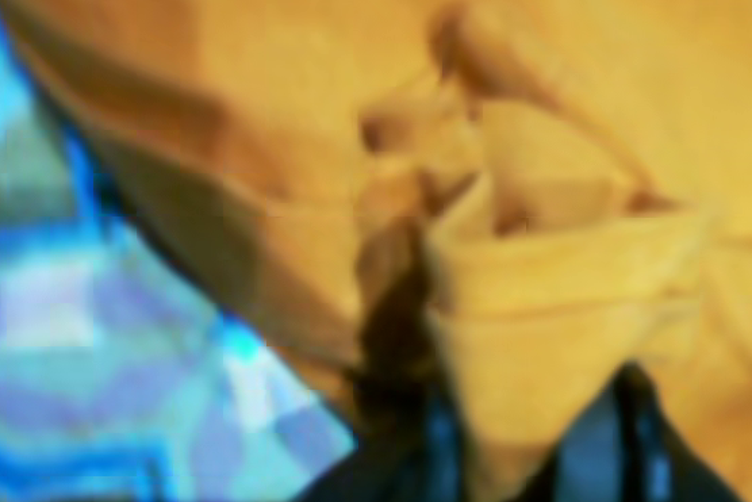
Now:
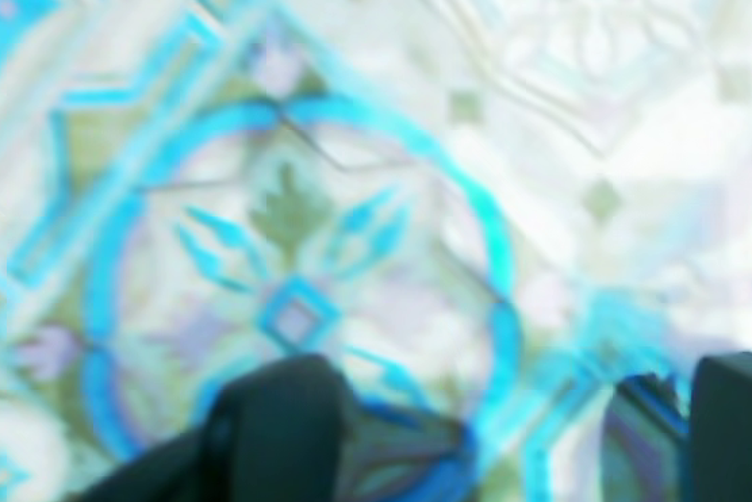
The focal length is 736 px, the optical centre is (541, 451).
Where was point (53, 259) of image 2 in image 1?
out of view
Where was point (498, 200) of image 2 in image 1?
out of view
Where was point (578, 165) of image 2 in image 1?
out of view
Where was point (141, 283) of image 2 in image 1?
out of view
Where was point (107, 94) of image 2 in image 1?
out of view
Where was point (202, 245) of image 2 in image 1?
out of view
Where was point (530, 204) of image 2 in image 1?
out of view
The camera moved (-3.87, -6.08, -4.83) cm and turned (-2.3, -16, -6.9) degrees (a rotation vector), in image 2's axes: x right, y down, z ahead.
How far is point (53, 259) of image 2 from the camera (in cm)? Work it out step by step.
In image 1: out of view, so can't triangulate
Depth ~ 15.2 cm
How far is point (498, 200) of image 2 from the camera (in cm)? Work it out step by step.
In image 1: out of view, so can't triangulate
Depth ~ 15.0 cm
